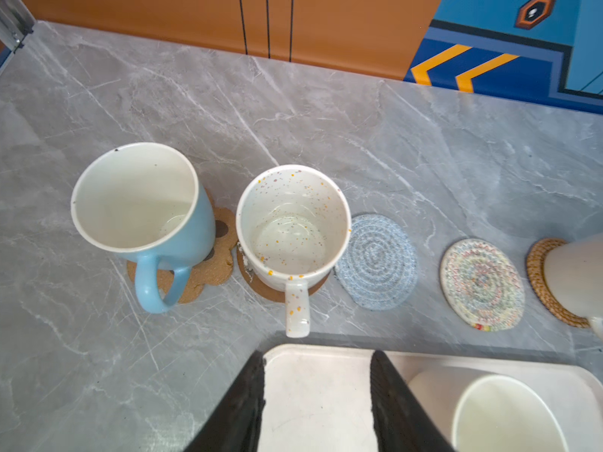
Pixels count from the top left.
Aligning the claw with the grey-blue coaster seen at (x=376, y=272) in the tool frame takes 7 cm to the right and 9 cm down.
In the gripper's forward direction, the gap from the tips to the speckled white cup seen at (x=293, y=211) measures 19 cm.
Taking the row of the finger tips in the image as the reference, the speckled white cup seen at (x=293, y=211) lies above it.
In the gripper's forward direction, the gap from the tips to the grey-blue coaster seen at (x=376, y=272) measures 18 cm.
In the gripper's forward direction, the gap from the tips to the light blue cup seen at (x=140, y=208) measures 15 cm.
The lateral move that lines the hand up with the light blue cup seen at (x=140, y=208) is 16 cm to the left.
